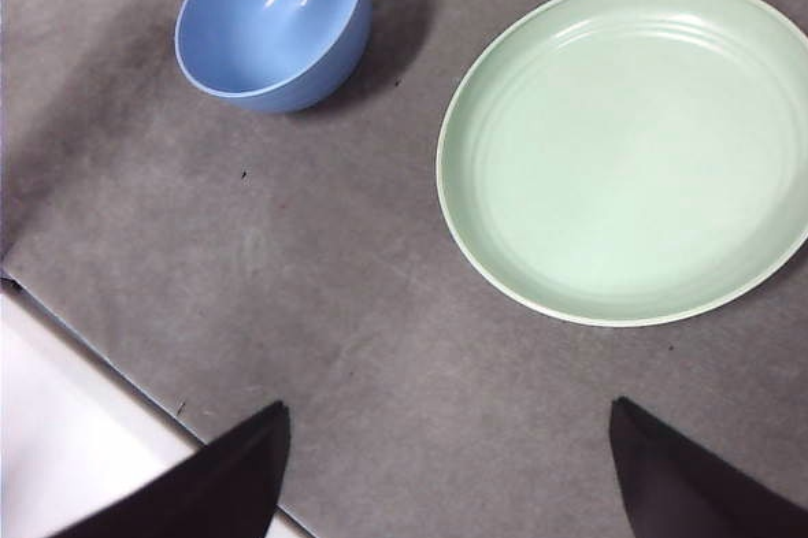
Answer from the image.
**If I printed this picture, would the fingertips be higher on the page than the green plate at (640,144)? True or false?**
False.

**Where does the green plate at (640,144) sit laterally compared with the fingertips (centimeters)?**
10.5 centimeters to the right, approximately.

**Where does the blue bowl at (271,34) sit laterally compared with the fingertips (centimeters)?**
12.8 centimeters to the left, approximately.

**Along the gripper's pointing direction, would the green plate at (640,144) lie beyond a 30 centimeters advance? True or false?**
False

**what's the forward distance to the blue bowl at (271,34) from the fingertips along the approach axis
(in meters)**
Estimated 0.375 meters.

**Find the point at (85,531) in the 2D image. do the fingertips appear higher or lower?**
The fingertips are higher in the 2D image.

